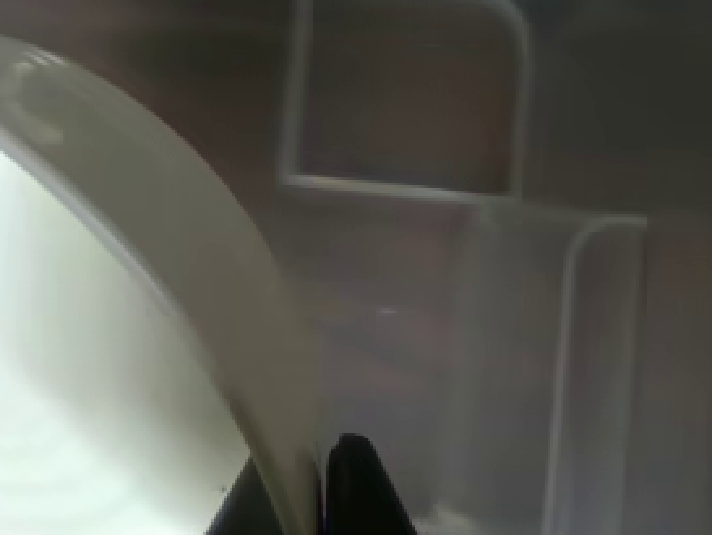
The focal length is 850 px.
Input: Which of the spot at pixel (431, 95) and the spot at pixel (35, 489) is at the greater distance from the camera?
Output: spot at pixel (431, 95)
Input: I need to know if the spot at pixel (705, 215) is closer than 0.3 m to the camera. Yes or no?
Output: Yes.
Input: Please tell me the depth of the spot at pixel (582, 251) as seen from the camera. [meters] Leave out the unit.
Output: 0.281
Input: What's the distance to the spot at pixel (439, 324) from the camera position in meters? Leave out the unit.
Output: 0.275
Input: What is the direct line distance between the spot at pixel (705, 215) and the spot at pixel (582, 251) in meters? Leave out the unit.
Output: 0.113
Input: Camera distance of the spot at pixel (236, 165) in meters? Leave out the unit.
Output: 0.265
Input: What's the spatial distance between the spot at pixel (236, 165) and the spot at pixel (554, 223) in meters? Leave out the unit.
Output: 0.105
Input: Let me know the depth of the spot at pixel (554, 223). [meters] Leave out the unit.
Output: 0.280
